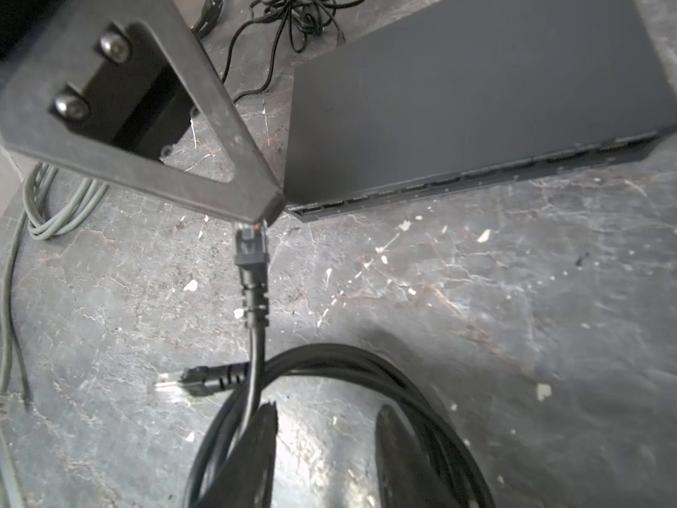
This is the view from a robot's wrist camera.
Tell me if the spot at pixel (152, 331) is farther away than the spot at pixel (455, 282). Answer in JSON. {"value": true}
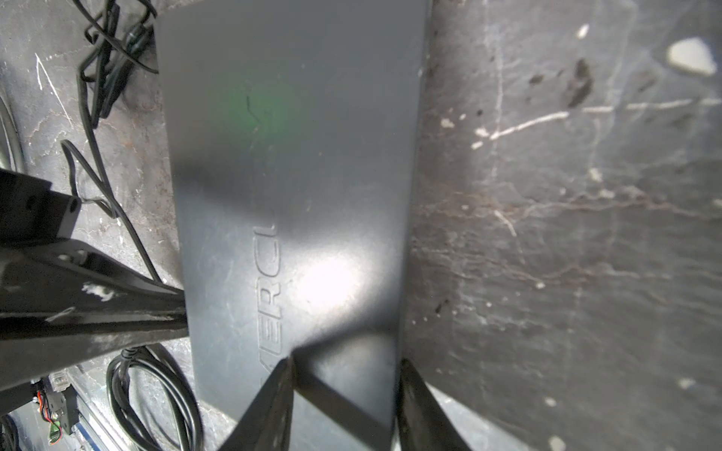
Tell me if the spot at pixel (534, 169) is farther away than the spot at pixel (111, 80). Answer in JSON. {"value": false}
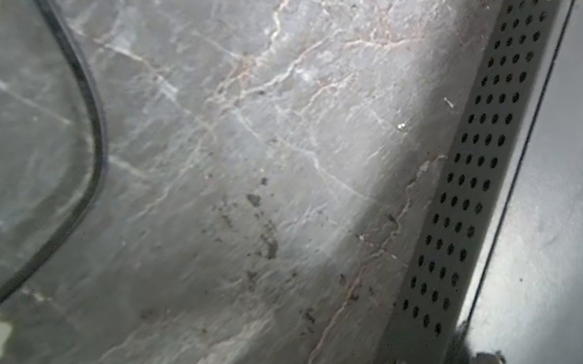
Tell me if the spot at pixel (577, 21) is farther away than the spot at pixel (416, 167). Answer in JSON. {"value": false}
